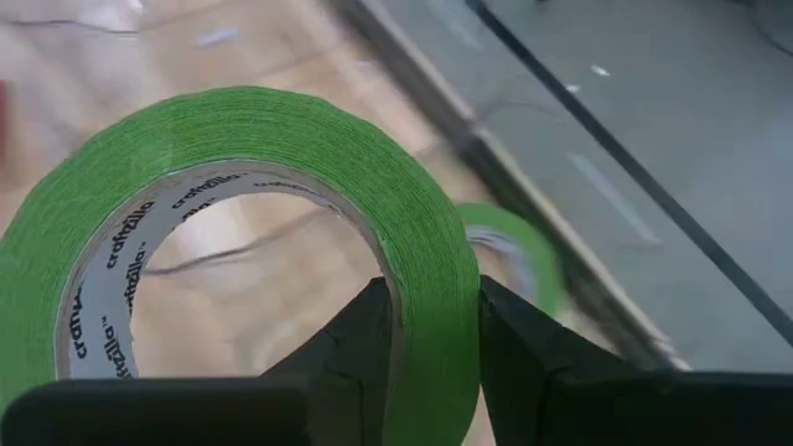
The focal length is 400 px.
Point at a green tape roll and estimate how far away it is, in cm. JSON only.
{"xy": [497, 229], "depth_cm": 30.4}
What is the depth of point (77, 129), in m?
0.323
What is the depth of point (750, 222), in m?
1.285
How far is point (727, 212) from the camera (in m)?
1.291
